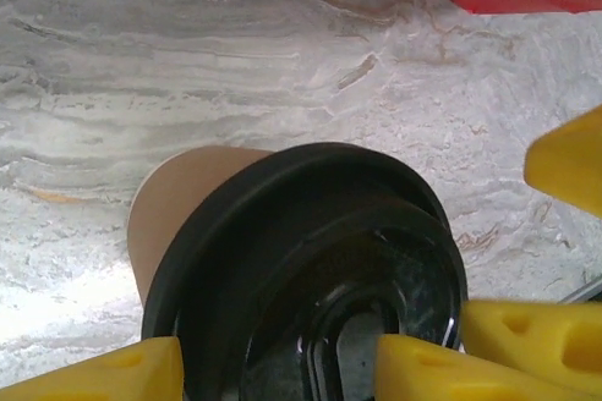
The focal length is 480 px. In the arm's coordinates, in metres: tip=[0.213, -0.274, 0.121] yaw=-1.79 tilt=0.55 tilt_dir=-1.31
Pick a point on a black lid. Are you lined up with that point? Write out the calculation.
Black lid: at (321, 253)
Spot straight below the gripper: (272, 358)
Error right in the picture ≈ 0.011 m
Error up in the picture ≈ 0.021 m
Picture right, in the arm's axes = (cos(yaw), sin(yaw)) = (cos(-1.79), sin(-1.79)) = (-0.217, -0.976)
Picture up, in the arm's axes = (-sin(yaw), cos(yaw)) = (0.976, -0.217)
Move = error right × picture right + error up × picture up = 0.011 × (-0.217, -0.976) + 0.021 × (0.976, -0.217) = (0.018, -0.015) m
Goal = tip + move = (0.213, -0.274) + (0.018, -0.015) = (0.231, -0.289) m
Length of the move = √(0.018² + (-0.015)²) = 0.023 m
Lined up (within 0.02 m)? 0.023 ≥ 0.02, so no
